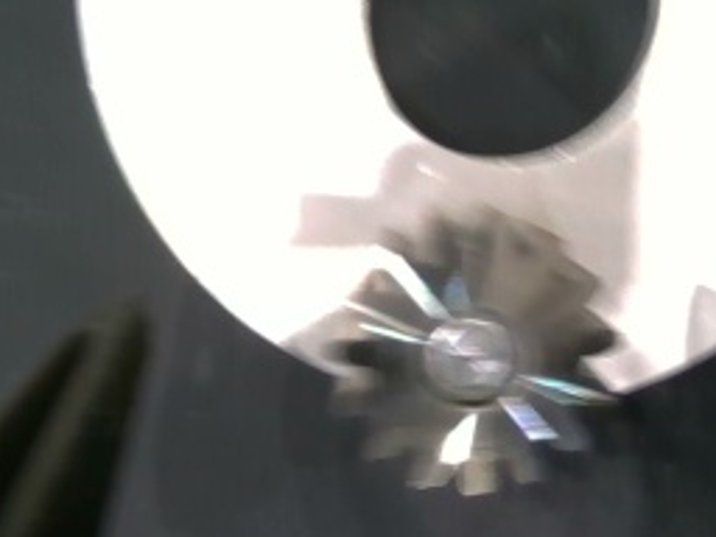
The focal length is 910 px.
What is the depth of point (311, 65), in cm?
15.4
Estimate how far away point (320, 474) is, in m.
0.18
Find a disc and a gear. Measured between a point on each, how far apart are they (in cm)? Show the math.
Disc: at (697, 194), depth ≈ 15.6 cm
Gear: at (474, 320), depth ≈ 13.0 cm
Difference in the image plane ≈ 4.7 cm
Depth difference = 15.6 - 13.0 = 2.6 cm
Straight-line distance = √(difference in the image plane² + depth difference²) = √(4.7² + 2.6²) = 5.4 cm
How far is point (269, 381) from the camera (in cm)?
17.3
